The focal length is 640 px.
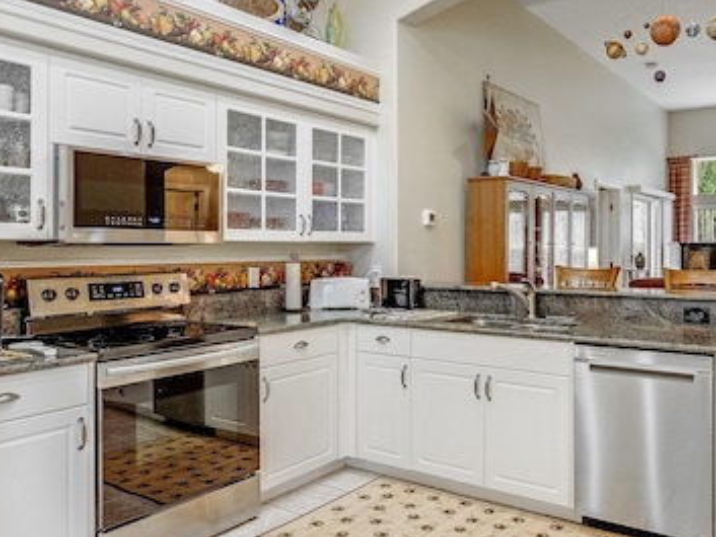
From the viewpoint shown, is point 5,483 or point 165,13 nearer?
point 5,483

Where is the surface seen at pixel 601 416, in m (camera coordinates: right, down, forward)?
(1.08, 0.66, 2.73)

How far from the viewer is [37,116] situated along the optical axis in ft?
9.33

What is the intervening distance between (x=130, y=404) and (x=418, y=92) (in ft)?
9.16

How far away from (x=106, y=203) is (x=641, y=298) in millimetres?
2655

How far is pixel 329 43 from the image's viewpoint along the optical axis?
4.21m

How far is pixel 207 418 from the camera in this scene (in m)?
3.00

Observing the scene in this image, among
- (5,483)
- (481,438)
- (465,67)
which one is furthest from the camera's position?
(465,67)

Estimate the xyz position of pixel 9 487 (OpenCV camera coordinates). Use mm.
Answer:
(-1162, 740, 2459)

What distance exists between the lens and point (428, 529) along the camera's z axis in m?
2.94

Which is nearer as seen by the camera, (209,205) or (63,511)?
(63,511)

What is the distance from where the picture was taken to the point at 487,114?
4982 millimetres

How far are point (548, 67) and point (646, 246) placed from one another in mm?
3469

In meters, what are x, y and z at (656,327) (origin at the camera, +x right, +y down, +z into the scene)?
(1.55, 0.31, 3.14)

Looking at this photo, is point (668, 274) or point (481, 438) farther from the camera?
point (668, 274)

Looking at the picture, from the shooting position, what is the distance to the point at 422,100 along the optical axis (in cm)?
448

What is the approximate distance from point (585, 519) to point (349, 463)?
4.68 ft

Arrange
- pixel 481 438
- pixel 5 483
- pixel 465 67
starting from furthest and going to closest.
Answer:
pixel 465 67 → pixel 481 438 → pixel 5 483

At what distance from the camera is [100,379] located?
8.68ft

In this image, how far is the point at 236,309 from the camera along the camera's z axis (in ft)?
12.7

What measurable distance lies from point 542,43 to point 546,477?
4328 millimetres

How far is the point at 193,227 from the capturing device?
3295 millimetres

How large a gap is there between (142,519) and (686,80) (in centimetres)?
744
